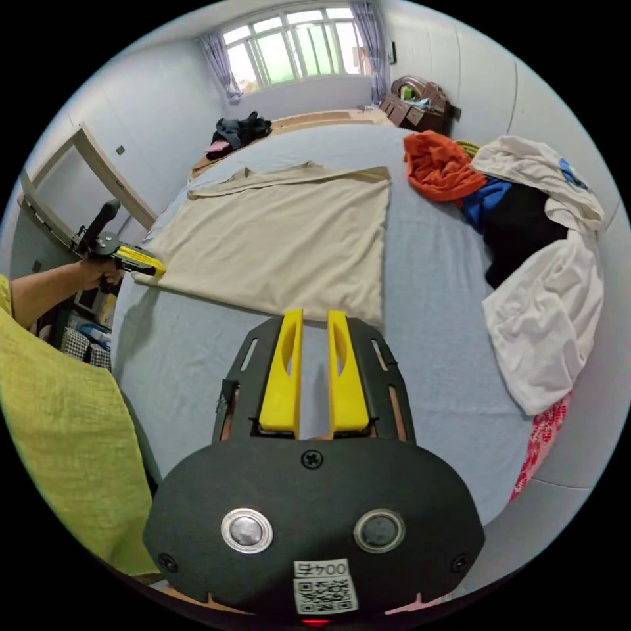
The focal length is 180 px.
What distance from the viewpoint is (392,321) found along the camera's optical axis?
0.888ft

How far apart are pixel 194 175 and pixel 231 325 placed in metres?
2.689

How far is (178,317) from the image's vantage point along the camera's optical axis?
13.36 inches

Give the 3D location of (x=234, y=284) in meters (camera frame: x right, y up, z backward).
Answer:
(-0.165, 0.071, -0.338)

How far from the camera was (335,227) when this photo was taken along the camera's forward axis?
341mm

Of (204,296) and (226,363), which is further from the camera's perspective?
(204,296)

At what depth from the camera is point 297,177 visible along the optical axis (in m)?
0.441

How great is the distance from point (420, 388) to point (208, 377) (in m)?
0.349

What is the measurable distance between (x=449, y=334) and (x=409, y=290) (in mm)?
99

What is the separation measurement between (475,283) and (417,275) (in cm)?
12.5

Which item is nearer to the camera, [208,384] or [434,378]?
[434,378]

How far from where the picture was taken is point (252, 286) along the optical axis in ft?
1.080

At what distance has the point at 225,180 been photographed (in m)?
0.534

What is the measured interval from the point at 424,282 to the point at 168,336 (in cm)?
53.0

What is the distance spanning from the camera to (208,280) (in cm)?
35.6

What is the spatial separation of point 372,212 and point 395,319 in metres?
0.248

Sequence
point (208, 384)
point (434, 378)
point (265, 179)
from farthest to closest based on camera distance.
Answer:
1. point (265, 179)
2. point (208, 384)
3. point (434, 378)

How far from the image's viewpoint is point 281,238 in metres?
0.358

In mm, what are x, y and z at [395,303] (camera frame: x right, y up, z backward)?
(126, 27, -279)

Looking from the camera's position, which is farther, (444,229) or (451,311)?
(444,229)

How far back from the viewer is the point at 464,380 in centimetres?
21.9

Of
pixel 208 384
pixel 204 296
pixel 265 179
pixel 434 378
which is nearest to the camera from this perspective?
pixel 434 378

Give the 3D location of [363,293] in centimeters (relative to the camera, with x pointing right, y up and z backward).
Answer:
(6.6, 3.9, -25.3)
